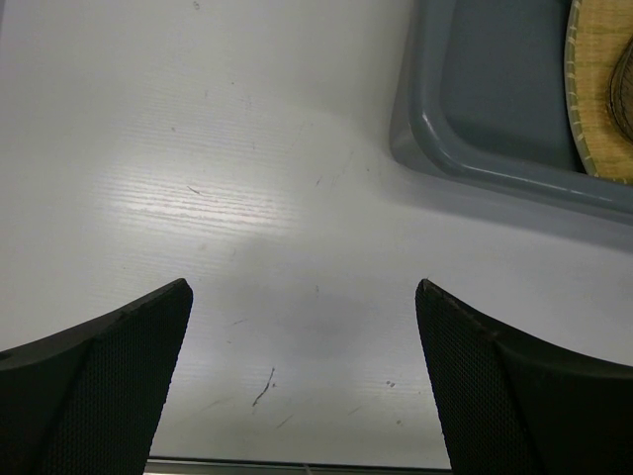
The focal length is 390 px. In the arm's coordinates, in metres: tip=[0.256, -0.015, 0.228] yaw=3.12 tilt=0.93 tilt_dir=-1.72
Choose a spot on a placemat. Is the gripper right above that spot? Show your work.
Placemat: at (586, 119)
Spot straight below the gripper: (270, 265)
Offset right in the image ≈ 0.314 m
Offset up in the image ≈ 0.151 m
Image right, in the arm's axes = (cos(yaw), sin(yaw)) = (cos(3.12), sin(3.12)) = (-1.000, 0.022)
Image up, in the arm's axes = (-sin(yaw), cos(yaw)) = (-0.022, -1.000)
Move = offset right * image right + offset up * image up = 0.314 * (-1.000, 0.022) + 0.151 * (-0.022, -1.000) = (-0.317, -0.144) m
New position = tip + move = (0.256, -0.015) + (-0.317, -0.144) = (-0.061, -0.159) m
Distance to move = sqrt((-0.317)^2 + (-0.144)^2) = 0.348 m
Lined up (within 0.02 m)? 0.348 >= 0.02, so no
